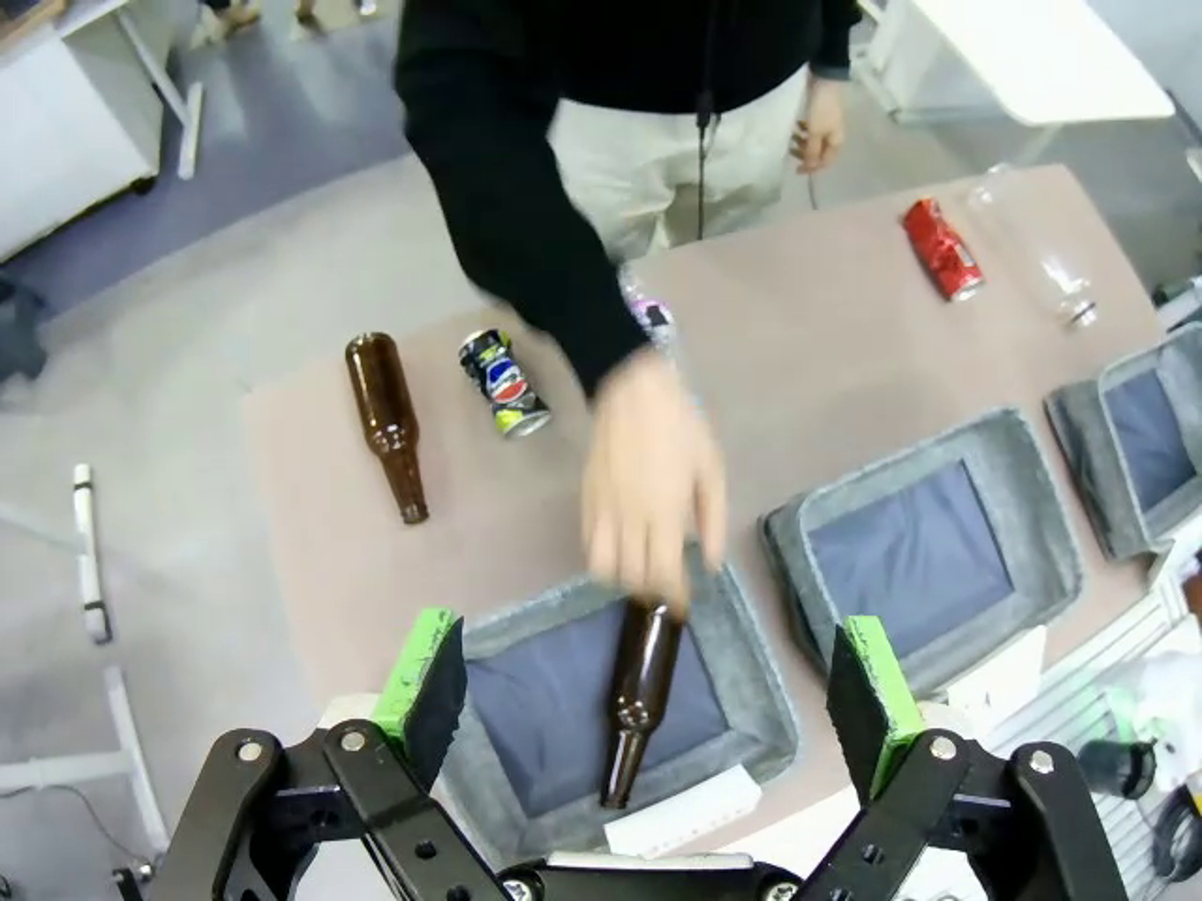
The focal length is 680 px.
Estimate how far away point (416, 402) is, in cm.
68.0
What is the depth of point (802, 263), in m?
0.736
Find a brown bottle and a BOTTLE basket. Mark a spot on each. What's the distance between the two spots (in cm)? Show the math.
Brown bottle: at (385, 423), depth ≈ 62.5 cm
BOTTLE basket: at (761, 714), depth ≈ 57.5 cm
Offset across the image ≈ 43.8 cm
Depth offset = 62.5 - 57.5 = 5.0 cm
Total distance = √(offset across the image² + depth offset²) = √(43.8² + 5.0²) = 44.1 cm
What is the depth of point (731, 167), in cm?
78.7
